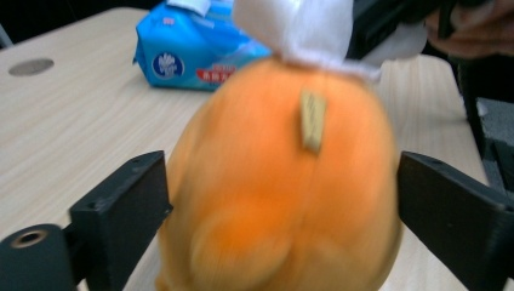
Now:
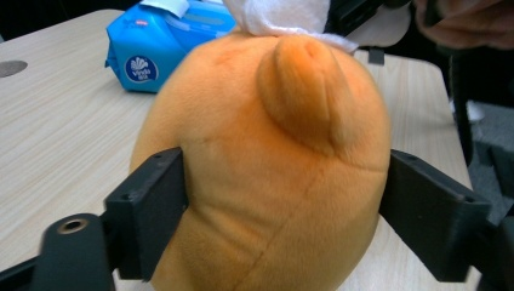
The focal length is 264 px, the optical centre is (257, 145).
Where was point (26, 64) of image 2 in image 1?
[52, 62]
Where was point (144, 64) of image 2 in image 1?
[171, 61]
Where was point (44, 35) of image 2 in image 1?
[65, 34]
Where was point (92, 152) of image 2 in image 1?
[127, 143]
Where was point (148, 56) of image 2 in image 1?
[175, 53]
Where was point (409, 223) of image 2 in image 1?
on the gripper
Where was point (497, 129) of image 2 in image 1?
[501, 124]
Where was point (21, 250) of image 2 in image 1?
hidden
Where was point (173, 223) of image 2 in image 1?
on the gripper
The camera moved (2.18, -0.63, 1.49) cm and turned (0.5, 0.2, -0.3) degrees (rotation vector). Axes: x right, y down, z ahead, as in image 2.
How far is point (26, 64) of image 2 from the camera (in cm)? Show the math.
Same point in image 1: (52, 62)
Lens distortion: small
Without the rotation = (52, 62) rotated by (-0.5, -0.2, 0.3) degrees = (52, 63)
Disparity in x = 52 - 26 = 26 px
Pixels from centre = 52 - 257 = -205 px
Depth = (focal length * move right - pixels from centre * move ahead) / disparity = (264 * 2.18 - (-205) * 1.49) / 26 = (575.52 - (-305.45)) / 26 = 880.97 / 26 = 33.9 cm
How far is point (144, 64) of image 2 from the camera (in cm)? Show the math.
Same point in image 1: (171, 61)
Lens distortion: small
Without the rotation = (171, 61) rotated by (-0.5, -0.2, 0.3) degrees = (171, 63)
Disparity in x = 171 - 144 = 27 px
Pixels from centre = 171 - 257 = -86 px
Depth = (focal length * move right - pixels from centre * move ahead) / disparity = (264 * 2.18 - (-86) * 1.49) / 27 = (575.52 - (-128.14)) / 27 = 703.66 / 27 = 26.1 cm
